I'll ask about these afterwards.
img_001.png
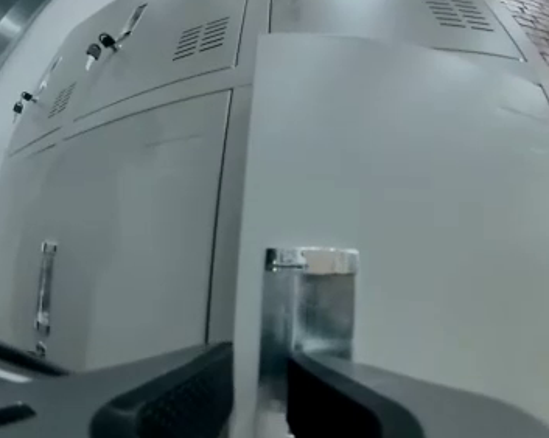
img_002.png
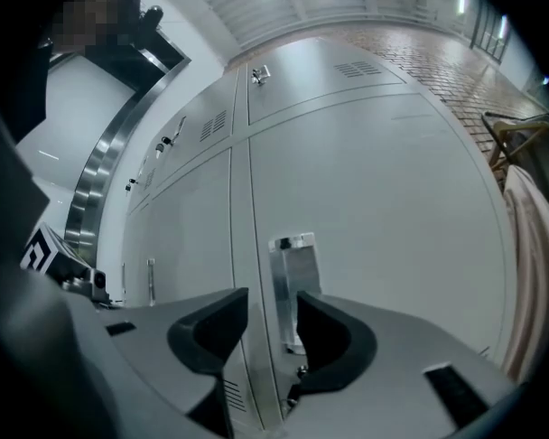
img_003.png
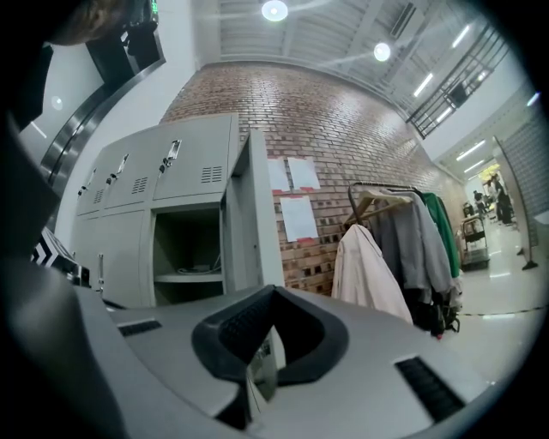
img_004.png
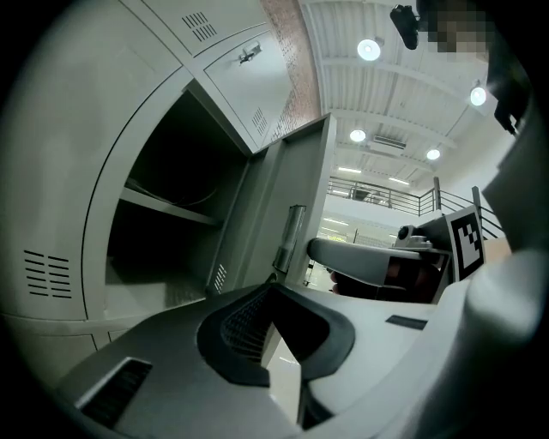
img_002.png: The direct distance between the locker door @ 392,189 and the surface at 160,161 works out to 0.522 m.
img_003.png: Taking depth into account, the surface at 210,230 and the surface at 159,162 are 0.396 m apart.
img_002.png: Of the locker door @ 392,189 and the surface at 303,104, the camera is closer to the locker door @ 392,189.
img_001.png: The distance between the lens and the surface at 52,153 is 0.253 m.
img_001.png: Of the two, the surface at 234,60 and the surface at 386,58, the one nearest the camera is the surface at 386,58.
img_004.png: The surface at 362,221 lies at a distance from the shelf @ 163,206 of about 5.025 m.
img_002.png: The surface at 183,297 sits 0.157 m from the camera.
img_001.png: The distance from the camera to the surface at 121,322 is 0.161 m.
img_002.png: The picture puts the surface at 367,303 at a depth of 0.082 m.
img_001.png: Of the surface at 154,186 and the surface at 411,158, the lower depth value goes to the surface at 411,158.
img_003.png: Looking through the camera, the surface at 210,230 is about 0.638 m away.
